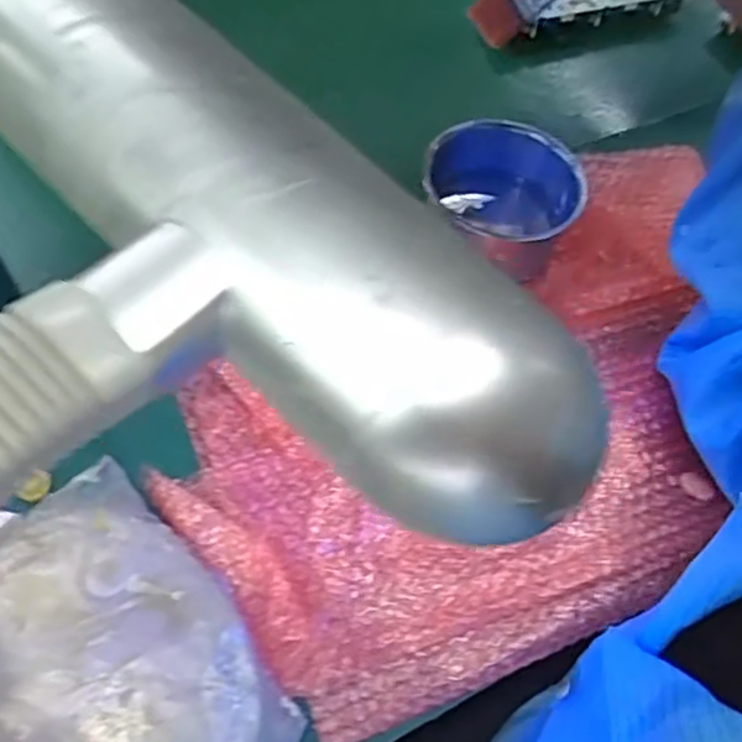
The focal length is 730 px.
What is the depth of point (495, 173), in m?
0.557
